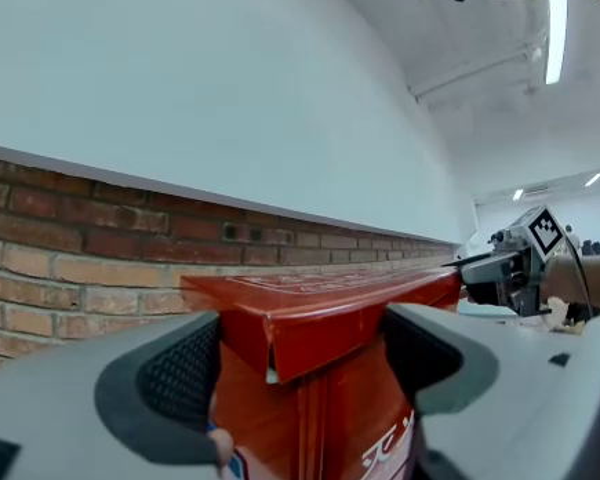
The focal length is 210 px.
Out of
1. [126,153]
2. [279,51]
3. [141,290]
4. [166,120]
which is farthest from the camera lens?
[279,51]

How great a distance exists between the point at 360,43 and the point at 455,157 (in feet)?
9.265

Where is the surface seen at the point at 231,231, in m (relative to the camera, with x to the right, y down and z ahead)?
(-0.177, -0.020, 0.520)

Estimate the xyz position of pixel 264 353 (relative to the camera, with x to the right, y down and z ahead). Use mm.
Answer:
(-17, 54, 93)

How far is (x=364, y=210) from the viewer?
0.721m

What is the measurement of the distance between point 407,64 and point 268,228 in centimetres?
221.2

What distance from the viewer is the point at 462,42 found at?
110.5 cm

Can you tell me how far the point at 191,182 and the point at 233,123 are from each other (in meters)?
0.166

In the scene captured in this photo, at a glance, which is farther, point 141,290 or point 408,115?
point 408,115

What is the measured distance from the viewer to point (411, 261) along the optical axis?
1.371 meters

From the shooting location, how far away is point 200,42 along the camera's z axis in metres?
0.319

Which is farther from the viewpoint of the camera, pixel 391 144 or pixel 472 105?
pixel 472 105

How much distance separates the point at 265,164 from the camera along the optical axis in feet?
1.463

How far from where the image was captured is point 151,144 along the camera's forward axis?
0.285 m

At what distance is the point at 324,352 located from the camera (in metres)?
0.106

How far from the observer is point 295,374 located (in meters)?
0.100

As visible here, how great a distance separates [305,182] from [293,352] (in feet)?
1.567

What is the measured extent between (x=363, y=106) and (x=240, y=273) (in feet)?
2.826

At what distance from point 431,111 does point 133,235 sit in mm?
3194

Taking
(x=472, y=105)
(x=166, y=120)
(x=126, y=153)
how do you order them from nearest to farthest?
1. (x=126, y=153)
2. (x=166, y=120)
3. (x=472, y=105)

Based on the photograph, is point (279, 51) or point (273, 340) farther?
point (279, 51)

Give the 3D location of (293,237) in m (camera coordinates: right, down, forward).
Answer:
(-0.022, -0.006, 0.658)

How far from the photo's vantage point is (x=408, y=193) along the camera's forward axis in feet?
3.539
